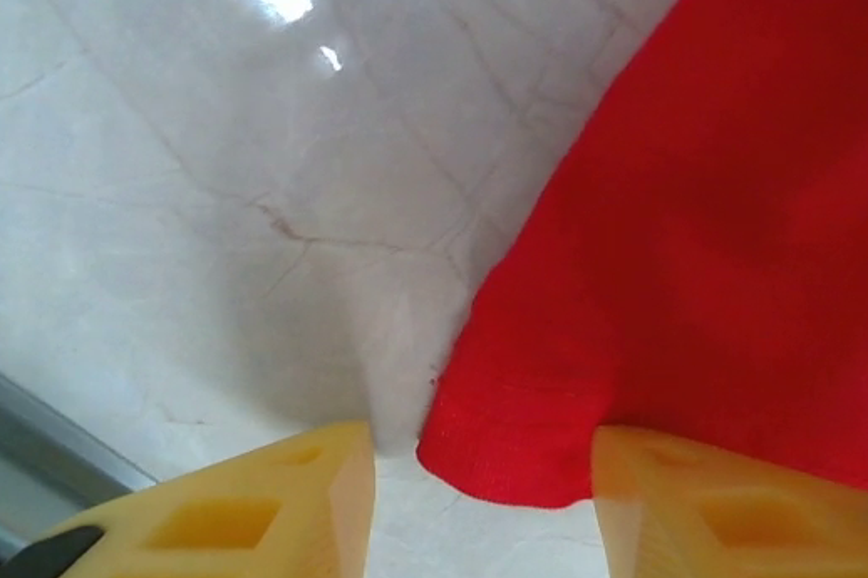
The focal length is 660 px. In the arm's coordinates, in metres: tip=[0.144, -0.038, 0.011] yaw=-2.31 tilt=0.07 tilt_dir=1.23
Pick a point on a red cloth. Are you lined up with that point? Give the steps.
Red cloth: at (768, 263)
Spot straight below the gripper: (486, 455)
Gap right in the picture: about 0.033 m
Gap up in the picture: about 0.034 m
Picture right, in the arm's axes = (cos(yaw), sin(yaw)) = (cos(-2.31), sin(-2.31)) = (-0.674, -0.739)
Picture up, in the arm's axes = (-sin(yaw), cos(yaw)) = (0.739, -0.674)
Move = gap right * picture right + gap up * picture up = 0.033 * (-0.674, -0.739) + 0.034 * (0.739, -0.674) = (0.003, -0.047) m
Goal = tip + move = (0.144, -0.038) + (0.003, -0.047) = (0.147, -0.085) m
Distance to move = sqrt(0.003^2 + (-0.047)^2) = 0.047 m
Lined up (within 0.02 m)? 0.047 >= 0.02, so no
